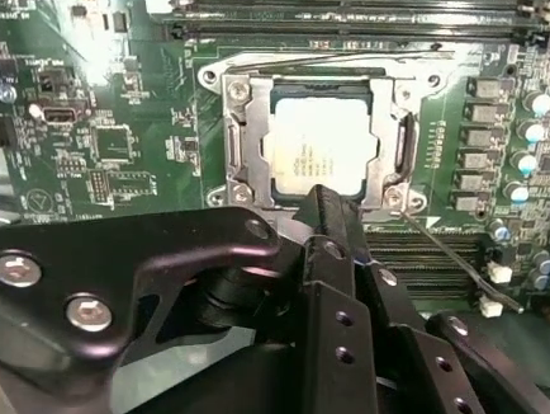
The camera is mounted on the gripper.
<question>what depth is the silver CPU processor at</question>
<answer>21.5 cm</answer>
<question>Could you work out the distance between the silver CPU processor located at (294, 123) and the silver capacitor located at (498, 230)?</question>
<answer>11.0 cm</answer>
